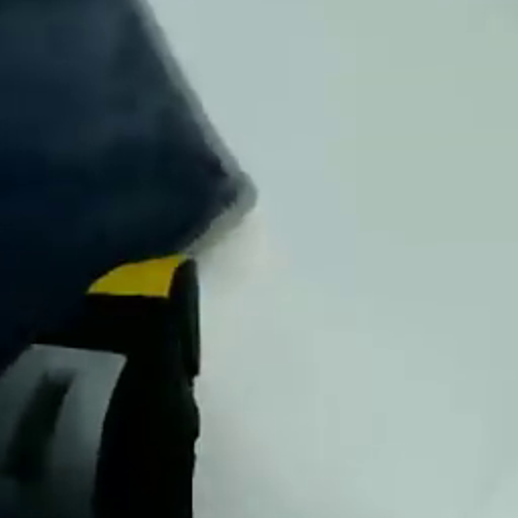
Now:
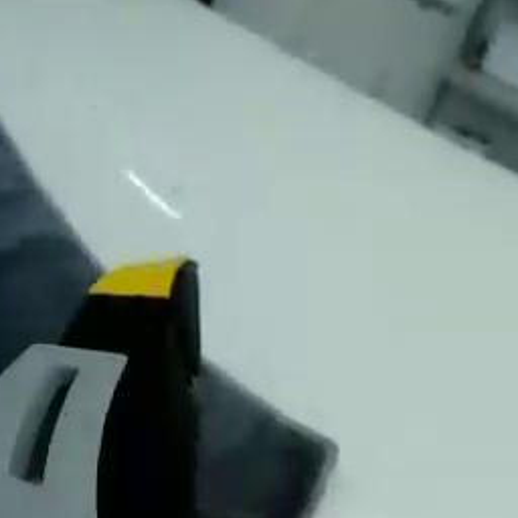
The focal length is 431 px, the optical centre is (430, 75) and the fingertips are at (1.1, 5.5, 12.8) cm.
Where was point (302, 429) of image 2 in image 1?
[226, 159]
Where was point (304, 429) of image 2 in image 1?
[228, 160]
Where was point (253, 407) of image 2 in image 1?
[179, 107]
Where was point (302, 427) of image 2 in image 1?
[227, 156]
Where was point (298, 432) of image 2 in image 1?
[219, 161]
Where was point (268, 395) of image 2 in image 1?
[208, 106]
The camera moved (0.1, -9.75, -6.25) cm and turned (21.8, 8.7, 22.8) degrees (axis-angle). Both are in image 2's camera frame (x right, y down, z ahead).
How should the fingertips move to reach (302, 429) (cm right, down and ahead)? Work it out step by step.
Match in image 1: (226, 159)
Lens distortion: too large to triangulate
Depth by eye ≈ 21.5 cm
Right of the camera ≈ -9.0 cm
Down from the camera ≈ 24.8 cm
Offset = (right, down, depth) − fingertips = (-9.0, 24.8, 21.5) − (1.1, 5.5, 12.8) = (-10.1, 19.3, 8.7) cm
Between the fingers? no
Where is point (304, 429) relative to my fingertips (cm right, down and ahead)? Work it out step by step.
Match in image 1: (228, 160)
Lens distortion: too large to triangulate
Depth by eye ≈ 21.5 cm
Right of the camera ≈ -8.8 cm
Down from the camera ≈ 24.8 cm
Offset = (right, down, depth) − fingertips = (-8.8, 24.8, 21.5) − (1.1, 5.5, 12.8) = (-9.9, 19.3, 8.7) cm
Between the fingers? no
